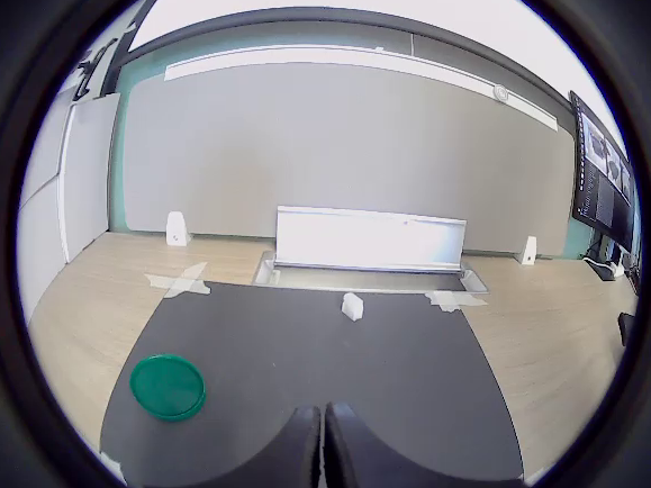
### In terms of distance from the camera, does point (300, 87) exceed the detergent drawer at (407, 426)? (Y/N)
I can't tell, because I don't see any detergent drawer.

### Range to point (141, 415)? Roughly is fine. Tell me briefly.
18 cm from the camera.

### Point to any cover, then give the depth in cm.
(352, 306), 36 cm

